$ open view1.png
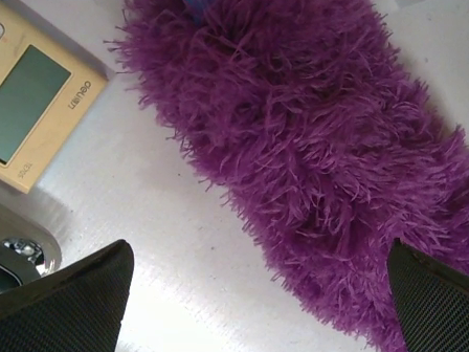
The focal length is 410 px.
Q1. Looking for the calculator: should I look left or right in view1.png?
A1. Left

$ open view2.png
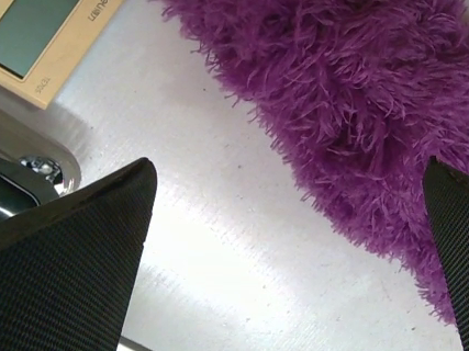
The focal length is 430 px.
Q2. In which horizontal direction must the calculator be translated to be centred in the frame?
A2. Right

